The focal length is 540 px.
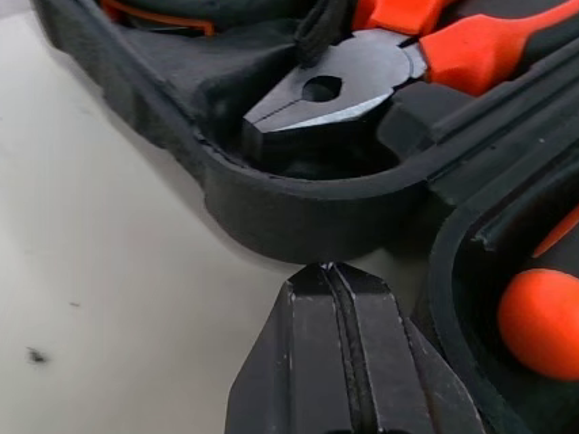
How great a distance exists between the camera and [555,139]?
109 millimetres

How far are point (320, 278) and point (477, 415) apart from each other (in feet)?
0.113

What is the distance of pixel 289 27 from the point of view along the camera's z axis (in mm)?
130

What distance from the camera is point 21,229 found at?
116 millimetres

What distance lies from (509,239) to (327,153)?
0.040 metres

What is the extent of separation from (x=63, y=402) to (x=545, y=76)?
120mm

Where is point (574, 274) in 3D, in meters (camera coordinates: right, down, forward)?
(0.049, 0.010, 0.093)

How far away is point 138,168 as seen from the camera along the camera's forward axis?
0.423 ft

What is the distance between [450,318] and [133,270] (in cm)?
6.6

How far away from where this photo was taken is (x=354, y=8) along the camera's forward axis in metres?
0.138

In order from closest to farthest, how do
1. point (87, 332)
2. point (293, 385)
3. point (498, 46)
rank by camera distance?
point (293, 385) < point (87, 332) < point (498, 46)

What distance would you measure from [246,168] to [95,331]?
0.141 feet

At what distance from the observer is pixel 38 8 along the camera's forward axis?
5.26 inches

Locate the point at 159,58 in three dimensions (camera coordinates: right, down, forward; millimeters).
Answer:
(-28, -34, 118)

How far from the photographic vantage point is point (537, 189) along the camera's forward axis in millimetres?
102

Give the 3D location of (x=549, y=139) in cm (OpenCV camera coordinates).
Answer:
(5.2, -1.6, 10.9)

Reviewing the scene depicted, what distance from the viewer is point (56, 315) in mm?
104

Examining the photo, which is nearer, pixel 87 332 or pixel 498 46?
pixel 87 332

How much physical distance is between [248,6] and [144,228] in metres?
0.058

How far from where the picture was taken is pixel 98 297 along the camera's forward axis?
0.349 feet

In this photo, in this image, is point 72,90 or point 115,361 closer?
point 115,361

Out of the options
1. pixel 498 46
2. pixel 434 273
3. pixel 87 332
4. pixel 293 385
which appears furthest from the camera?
pixel 498 46

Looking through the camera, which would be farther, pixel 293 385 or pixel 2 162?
pixel 2 162
